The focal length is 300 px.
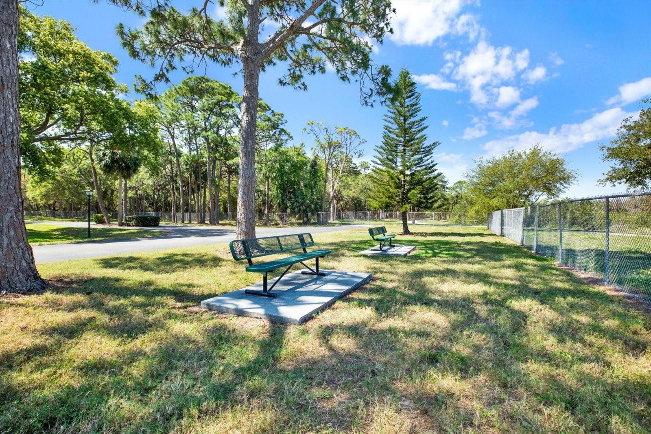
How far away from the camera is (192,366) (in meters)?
2.55

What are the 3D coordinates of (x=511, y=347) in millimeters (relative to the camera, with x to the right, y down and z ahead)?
(1811, 1269, 2953)

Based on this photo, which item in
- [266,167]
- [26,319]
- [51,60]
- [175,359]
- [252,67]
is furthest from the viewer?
[266,167]

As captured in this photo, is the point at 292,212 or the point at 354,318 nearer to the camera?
the point at 354,318

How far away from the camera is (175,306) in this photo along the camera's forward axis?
4137 millimetres

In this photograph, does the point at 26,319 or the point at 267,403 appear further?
the point at 26,319

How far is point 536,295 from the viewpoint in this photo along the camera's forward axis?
474cm

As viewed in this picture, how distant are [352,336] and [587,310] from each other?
329 cm

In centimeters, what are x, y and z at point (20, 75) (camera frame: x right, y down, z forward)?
(-1324, -613, 1315)

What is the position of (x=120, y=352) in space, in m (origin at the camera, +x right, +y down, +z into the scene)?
(-1.87, 1.23, 2.77)

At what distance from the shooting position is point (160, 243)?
12133mm

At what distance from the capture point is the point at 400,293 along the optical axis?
15.9 ft

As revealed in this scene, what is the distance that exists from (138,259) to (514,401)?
852 centimetres

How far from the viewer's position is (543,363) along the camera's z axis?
8.57 ft

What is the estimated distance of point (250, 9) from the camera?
26.0 ft

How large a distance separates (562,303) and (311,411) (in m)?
4.16

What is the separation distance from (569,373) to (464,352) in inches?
30.5

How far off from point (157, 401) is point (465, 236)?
59.5 ft

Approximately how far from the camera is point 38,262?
755 centimetres

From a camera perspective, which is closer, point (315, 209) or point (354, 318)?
point (354, 318)

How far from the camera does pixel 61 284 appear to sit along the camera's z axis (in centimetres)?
507

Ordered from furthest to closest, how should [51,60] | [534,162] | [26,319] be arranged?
1. [534,162]
2. [51,60]
3. [26,319]

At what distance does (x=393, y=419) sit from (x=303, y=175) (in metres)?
36.9
